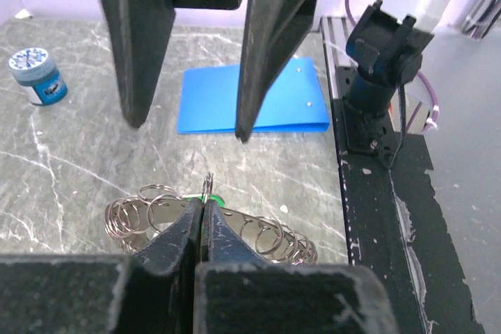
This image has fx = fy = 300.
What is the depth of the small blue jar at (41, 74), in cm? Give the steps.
True size ≈ 6.1 cm
Edges: (20, 85), (56, 67)
Size in the image = √((56 - 20)² + (85 - 67)²) = 40 px
Depth = focal length · true size / size in the image = 300 · 6.1 / 40 = 45.8 cm
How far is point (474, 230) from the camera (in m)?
0.349
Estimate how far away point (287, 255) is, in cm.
33.0
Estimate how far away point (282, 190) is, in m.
0.392
